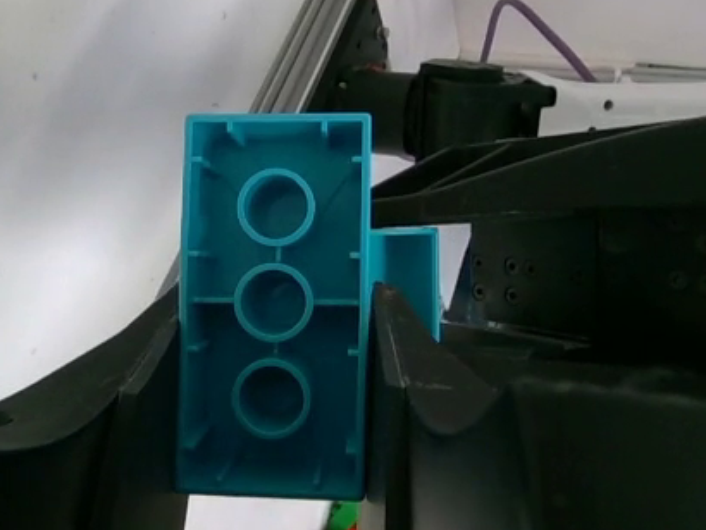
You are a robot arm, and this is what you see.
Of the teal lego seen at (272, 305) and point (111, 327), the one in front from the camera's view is the teal lego seen at (272, 305).
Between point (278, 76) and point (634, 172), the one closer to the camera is point (634, 172).
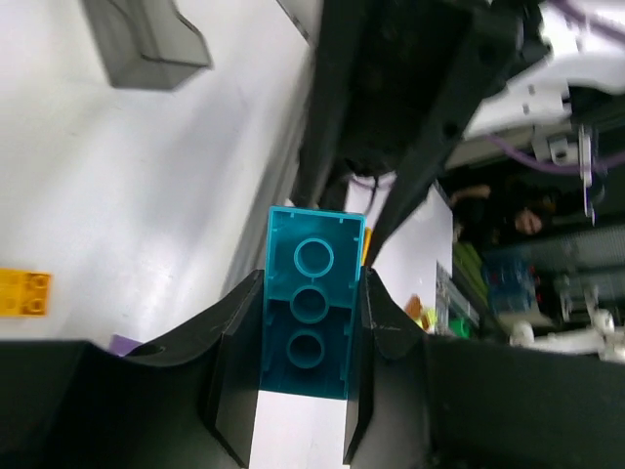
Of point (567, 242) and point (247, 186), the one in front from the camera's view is point (247, 186).
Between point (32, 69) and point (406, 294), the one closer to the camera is point (32, 69).
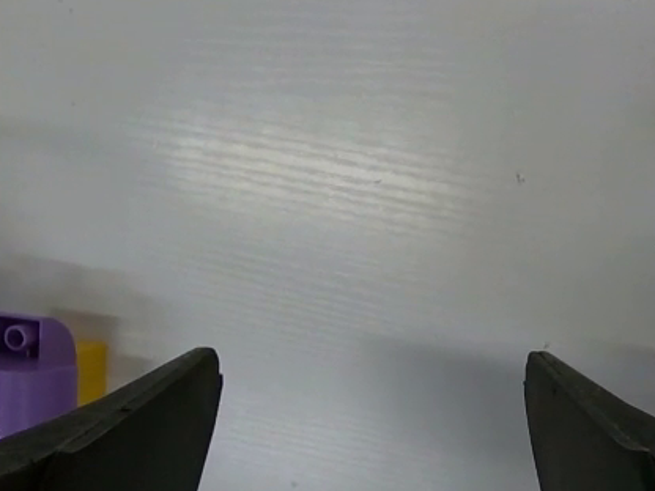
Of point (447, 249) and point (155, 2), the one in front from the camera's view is point (447, 249).
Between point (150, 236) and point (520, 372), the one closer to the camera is point (520, 372).
